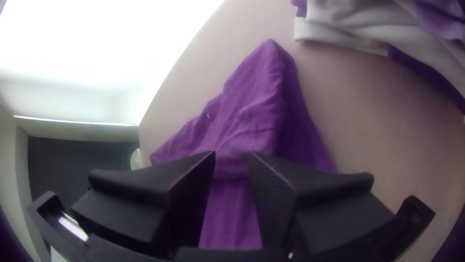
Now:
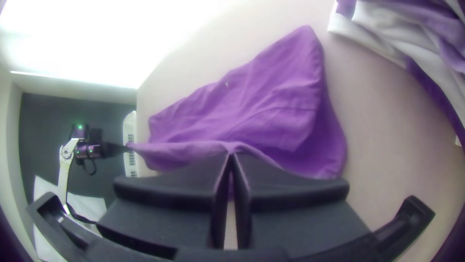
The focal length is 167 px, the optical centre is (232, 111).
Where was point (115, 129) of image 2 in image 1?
[124, 168]
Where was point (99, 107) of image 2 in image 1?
[105, 148]
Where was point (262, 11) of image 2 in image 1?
[231, 34]
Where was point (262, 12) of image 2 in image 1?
[231, 36]
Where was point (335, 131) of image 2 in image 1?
[319, 148]
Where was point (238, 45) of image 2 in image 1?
[214, 75]
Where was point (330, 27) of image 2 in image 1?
[295, 35]
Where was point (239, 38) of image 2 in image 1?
[214, 67]
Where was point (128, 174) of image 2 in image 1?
hidden
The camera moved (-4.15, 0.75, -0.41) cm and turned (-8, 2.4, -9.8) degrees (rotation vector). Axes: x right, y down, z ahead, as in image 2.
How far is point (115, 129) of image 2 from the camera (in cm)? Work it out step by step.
Same point in image 1: (124, 168)
Lens distortion: too large to triangulate
Depth by eye ≈ 139.5 cm
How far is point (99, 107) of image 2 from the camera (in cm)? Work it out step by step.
Same point in image 1: (105, 148)
Lens distortion: too large to triangulate
Depth by eye ≈ 128.6 cm
